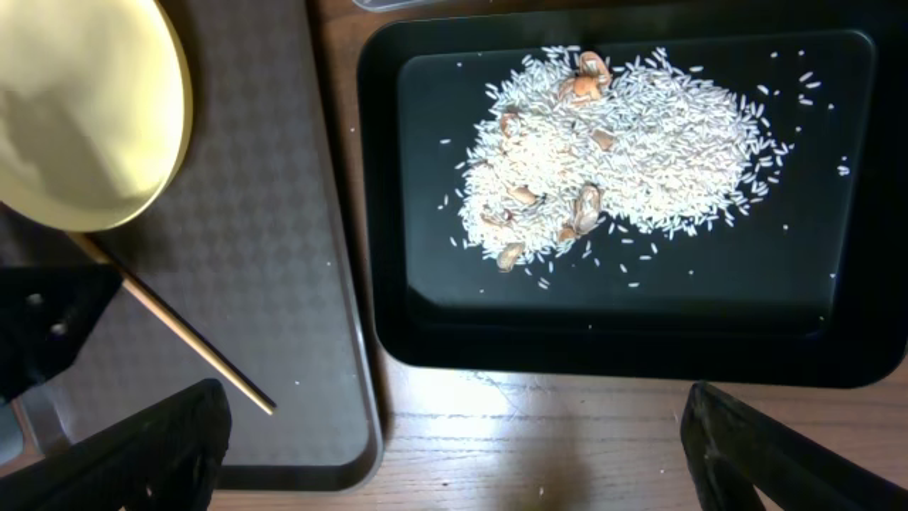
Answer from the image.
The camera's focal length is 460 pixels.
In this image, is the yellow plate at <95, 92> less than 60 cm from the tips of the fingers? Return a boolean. true
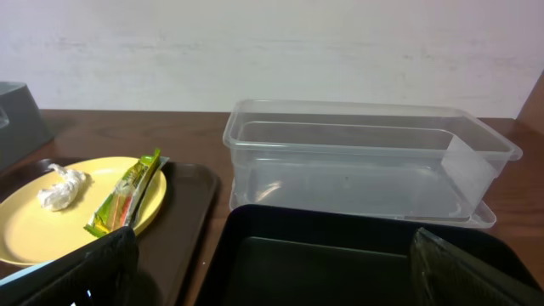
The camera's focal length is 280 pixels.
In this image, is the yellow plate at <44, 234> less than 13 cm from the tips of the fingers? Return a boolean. false
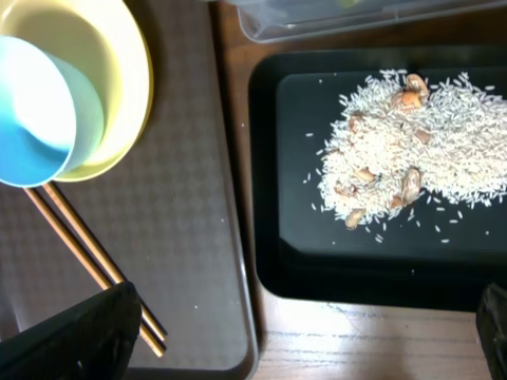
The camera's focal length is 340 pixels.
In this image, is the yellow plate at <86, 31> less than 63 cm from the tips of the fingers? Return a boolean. true
